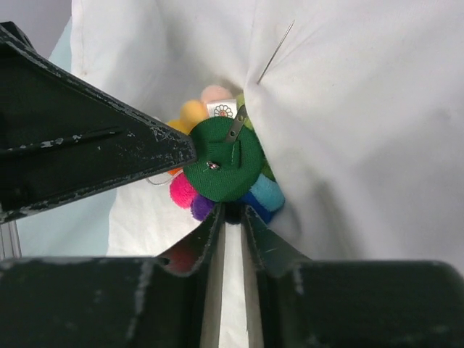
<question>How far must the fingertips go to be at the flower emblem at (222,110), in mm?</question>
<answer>50</answer>
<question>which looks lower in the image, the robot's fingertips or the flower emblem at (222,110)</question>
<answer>The robot's fingertips</answer>
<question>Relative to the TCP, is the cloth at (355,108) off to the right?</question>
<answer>Yes</answer>
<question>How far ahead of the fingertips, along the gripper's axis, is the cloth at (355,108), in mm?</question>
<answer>19</answer>
